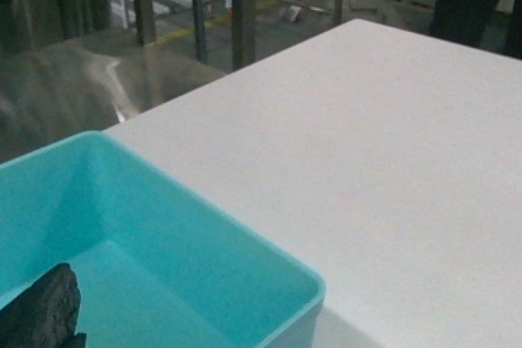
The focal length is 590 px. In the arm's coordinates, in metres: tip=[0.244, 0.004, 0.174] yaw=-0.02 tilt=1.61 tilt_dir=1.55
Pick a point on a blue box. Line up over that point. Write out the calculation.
Blue box: pixel (157, 286)
Going straight down, the gripper lands: below the image
Gap right in the image ≈ -0.096 m
Gap up in the image ≈ 0.262 m
Image right, in the arm's axes = (cos(yaw), sin(yaw)) = (cos(-0.02), sin(-0.02)) = (1.000, -0.020)
Image up, in the arm's axes = (-sin(yaw), cos(yaw)) = (0.020, 1.000)
Move = gap right · image right + gap up · image up = -0.096 · (1.000, -0.020) + 0.262 · (0.020, 1.000) = (-0.091, 0.264) m
Goal = tip + move = (0.244, 0.004) + (-0.091, 0.264) = (0.153, 0.268) m
Length of the move = √((-0.091)² + 0.264²) = 0.279 m
Lined up already (within 0.02 m)? 0.279 ≥ 0.02, so no
